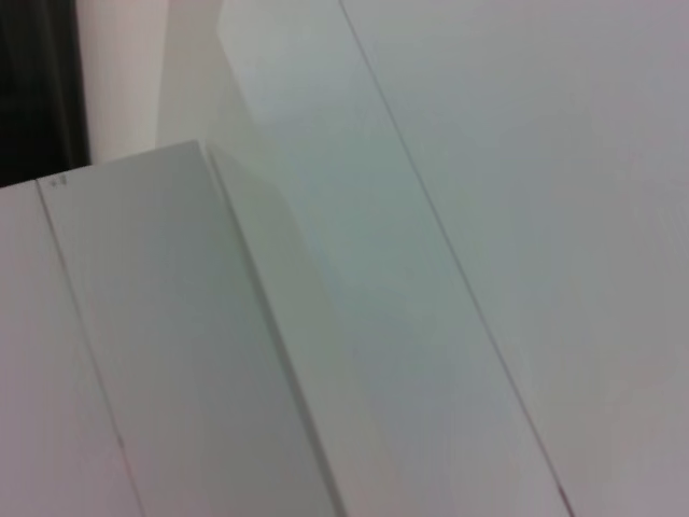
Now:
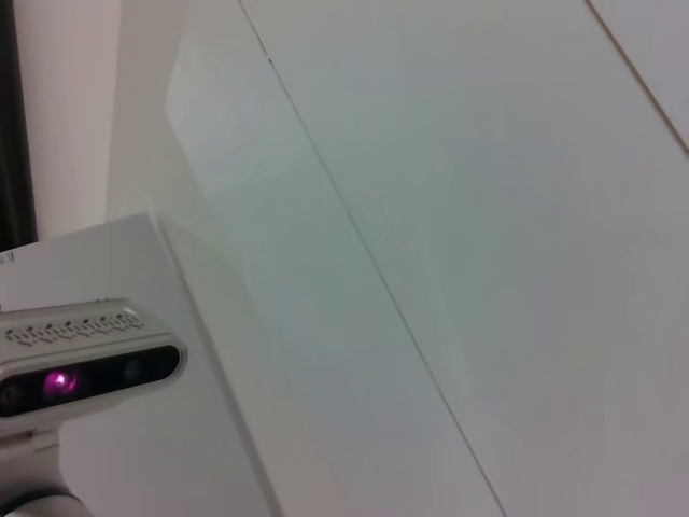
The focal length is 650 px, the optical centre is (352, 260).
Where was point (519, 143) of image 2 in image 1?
[606, 72]
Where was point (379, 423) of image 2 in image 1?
[425, 368]
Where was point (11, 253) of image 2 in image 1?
[63, 176]
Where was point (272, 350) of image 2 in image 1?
[318, 287]
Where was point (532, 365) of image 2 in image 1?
[598, 319]
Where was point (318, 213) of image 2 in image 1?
[372, 147]
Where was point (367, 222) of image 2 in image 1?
[425, 158]
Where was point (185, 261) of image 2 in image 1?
[234, 192]
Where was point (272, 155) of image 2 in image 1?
[327, 83]
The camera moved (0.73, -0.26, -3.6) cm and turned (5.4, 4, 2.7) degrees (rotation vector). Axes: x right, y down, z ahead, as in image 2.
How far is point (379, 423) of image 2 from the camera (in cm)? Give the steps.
In image 1: (425, 368)
Lens distortion: small
Without the rotation = (425, 368) rotated by (-5.4, -4, -2.7) degrees = (387, 429)
Shift in x = 387 - 379 = 8 px, too small to triangulate
Depth by eye ≈ 85.2 cm
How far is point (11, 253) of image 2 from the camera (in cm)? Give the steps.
In image 1: (63, 176)
Lens distortion: small
Without the rotation = (63, 176) rotated by (-5.4, -4, -2.7) degrees = (7, 251)
Shift in x = 7 - 11 = -4 px, too small to triangulate
Depth by eye ≈ 150.0 cm
